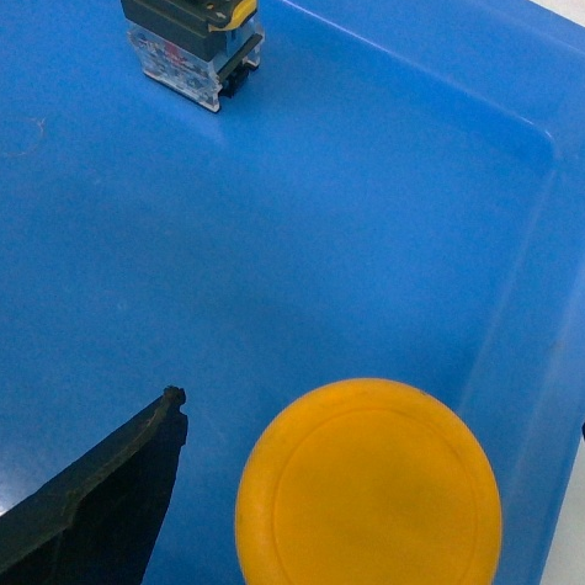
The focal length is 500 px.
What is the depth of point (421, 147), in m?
0.182
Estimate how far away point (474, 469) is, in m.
0.074
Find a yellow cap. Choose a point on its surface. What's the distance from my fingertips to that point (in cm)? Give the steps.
Where the fingertips would meet: at (383, 415), depth ≈ 10.1 cm
Yellow cap: at (370, 487), depth ≈ 7.1 cm
Ahead = object depth - fingertip depth = 7.1 - 10.1 = -3.0 cm
Right of the fingertips ≈ -0.5 cm
Down from the fingertips ≈ 0.4 cm
Straight-line distance = √(ahead² + right² + down²) = √((-3.0)² + (-0.5)² + 0.4²) = 3.1 cm
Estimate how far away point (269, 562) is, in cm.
6.7
